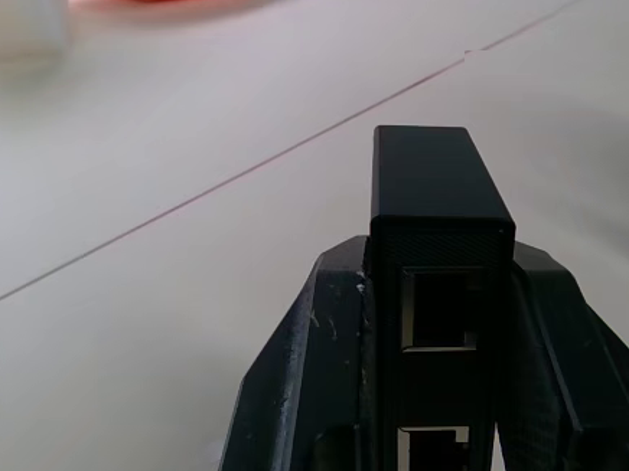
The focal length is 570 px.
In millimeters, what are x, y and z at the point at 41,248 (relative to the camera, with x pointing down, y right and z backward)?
(5, -105, -231)

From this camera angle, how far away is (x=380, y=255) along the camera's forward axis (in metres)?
0.077

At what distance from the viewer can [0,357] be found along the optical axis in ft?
0.619

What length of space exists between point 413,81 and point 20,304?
0.231m

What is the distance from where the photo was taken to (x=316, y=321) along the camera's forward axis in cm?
6.7

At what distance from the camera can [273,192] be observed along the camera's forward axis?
25.0 centimetres

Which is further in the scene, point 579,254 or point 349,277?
point 579,254

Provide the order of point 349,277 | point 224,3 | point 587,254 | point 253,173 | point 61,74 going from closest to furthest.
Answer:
point 349,277
point 587,254
point 253,173
point 61,74
point 224,3

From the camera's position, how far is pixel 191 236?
230 mm

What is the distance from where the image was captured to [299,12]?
17.08 inches

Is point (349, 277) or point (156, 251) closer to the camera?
point (349, 277)

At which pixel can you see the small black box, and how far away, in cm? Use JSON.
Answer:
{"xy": [439, 244], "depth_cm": 7.5}

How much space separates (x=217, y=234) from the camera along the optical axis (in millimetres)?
230

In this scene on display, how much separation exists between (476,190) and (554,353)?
0.094ft

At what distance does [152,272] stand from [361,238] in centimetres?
14.2

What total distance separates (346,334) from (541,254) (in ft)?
0.114

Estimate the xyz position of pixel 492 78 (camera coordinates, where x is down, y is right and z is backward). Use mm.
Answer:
(-94, 106, -327)

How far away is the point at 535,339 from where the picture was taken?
0.065 m
